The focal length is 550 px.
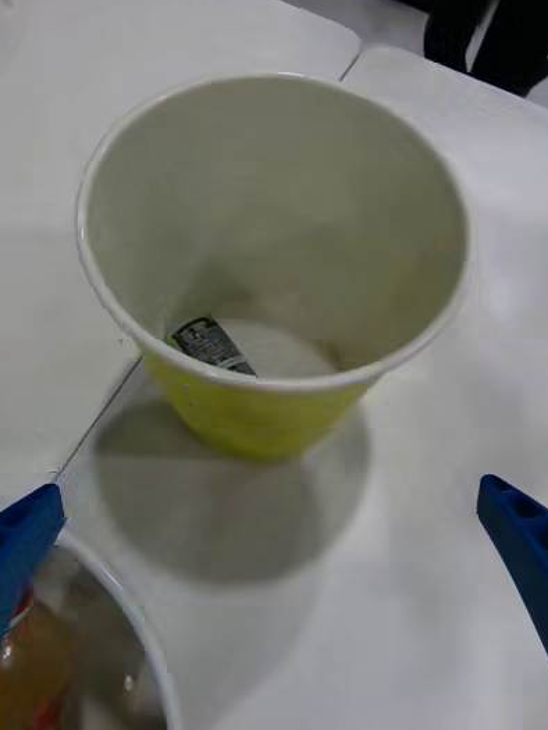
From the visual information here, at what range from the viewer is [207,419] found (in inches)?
13.42

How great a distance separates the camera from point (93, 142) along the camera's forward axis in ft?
1.94

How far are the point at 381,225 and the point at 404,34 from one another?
2.01m

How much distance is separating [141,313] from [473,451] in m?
0.30

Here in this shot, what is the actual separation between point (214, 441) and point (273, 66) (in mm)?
498

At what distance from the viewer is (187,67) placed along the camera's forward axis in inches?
25.72

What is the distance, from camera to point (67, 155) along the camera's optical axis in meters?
0.58

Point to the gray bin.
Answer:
(153, 675)

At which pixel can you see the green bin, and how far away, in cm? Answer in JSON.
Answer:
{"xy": [259, 408], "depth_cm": 27.5}

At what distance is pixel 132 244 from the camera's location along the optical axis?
1.122 feet

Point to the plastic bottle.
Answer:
[13, 694]

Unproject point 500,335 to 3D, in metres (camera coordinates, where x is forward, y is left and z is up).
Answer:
(0.527, -0.219, 0.029)

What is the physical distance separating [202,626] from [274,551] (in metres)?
0.07

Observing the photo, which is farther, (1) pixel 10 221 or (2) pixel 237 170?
(1) pixel 10 221

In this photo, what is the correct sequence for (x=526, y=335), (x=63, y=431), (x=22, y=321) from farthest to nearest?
(x=526, y=335) > (x=22, y=321) > (x=63, y=431)

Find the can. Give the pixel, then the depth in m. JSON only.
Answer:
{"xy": [212, 346], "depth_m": 0.453}

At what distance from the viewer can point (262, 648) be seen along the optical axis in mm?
402

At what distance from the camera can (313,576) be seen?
425 mm

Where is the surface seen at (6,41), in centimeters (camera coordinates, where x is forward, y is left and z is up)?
(64.8, 32.8, 39.7)

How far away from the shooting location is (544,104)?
1837 millimetres

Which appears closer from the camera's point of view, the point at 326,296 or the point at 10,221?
the point at 326,296
